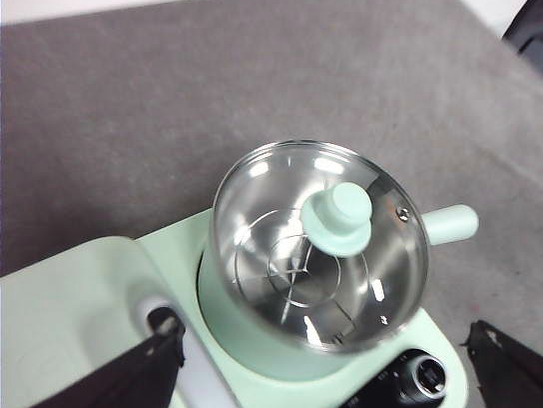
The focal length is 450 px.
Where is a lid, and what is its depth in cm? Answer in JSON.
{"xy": [320, 243], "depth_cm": 28.0}
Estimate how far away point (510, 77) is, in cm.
76.9
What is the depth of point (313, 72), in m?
0.61
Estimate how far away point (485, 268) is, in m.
0.54
